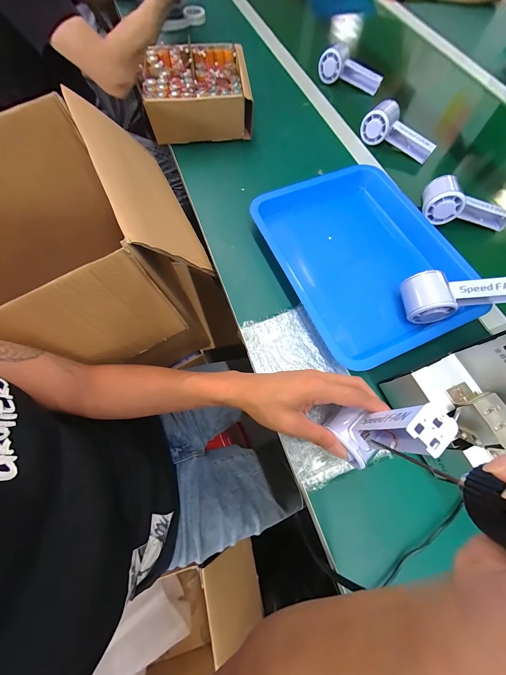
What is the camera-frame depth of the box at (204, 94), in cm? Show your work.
Opposite edges: (141, 92), (252, 93)
True size across the line of sight ≈ 23.2 cm
Size in pixels = √((252 - 141)² + (93 - 92)²) = 111 px
Focal length ≈ 240 px
Depth = focal length × true size / size in pixels = 240 × 23.2 / 111 = 50.2 cm
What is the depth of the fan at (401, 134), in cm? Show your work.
Opposite edges: (371, 109), (421, 165)
True size across the line of sight ≈ 15.6 cm
Size in pixels = √((421 - 371)² + (165 - 109)²) = 75 px
Depth = focal length × true size / size in pixels = 240 × 15.6 / 75 = 49.9 cm
